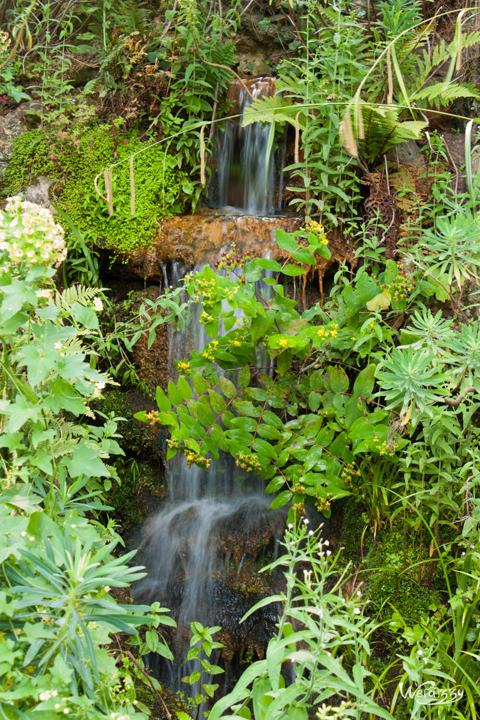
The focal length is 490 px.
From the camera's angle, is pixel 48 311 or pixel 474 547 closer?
pixel 48 311

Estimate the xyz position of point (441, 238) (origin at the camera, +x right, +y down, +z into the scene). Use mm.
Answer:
(875, -527, 2137)

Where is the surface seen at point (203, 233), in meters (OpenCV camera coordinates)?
(-0.26, -0.89, 3.45)

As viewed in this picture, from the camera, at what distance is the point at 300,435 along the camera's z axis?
103 inches

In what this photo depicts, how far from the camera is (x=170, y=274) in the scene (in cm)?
350

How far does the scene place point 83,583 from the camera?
3.58 ft

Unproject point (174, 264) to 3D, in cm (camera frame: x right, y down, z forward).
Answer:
(-46, -67, 345)

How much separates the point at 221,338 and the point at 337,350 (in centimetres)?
73

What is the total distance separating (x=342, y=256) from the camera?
3.19m

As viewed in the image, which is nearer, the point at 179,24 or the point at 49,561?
the point at 49,561

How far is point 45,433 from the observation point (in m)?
1.50

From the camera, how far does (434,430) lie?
232 centimetres

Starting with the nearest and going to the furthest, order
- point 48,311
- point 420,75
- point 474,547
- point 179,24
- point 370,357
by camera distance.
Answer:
point 48,311, point 474,547, point 370,357, point 420,75, point 179,24

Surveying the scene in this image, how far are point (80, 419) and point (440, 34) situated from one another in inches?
154

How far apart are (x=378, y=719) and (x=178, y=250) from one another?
2.80 meters

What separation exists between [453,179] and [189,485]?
262cm

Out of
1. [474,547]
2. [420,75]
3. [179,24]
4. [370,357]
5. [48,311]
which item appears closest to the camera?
[48,311]

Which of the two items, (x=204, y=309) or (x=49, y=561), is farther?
(x=204, y=309)

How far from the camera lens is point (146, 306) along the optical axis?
11.7ft

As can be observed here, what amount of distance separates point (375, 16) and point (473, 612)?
4.28 m

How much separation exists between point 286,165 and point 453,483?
9.29 feet

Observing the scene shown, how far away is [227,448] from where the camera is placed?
2486mm

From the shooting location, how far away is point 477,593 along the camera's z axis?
6.73 ft
